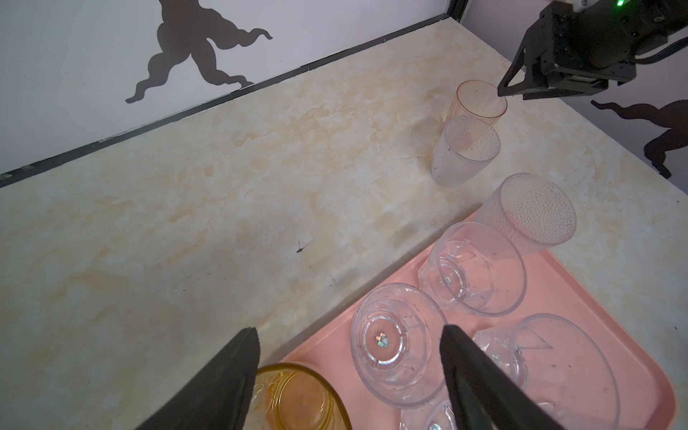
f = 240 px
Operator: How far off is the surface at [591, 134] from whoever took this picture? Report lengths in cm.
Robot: about 43.7 centimeters
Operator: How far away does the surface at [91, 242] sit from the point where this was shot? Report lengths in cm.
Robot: about 30.5 centimeters
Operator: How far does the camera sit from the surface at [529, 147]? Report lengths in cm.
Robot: about 41.5 centimeters
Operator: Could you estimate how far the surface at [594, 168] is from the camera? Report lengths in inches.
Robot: about 15.8 inches
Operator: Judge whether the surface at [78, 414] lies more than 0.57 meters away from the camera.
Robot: no
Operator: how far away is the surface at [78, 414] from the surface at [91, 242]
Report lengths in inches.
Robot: about 6.9 inches
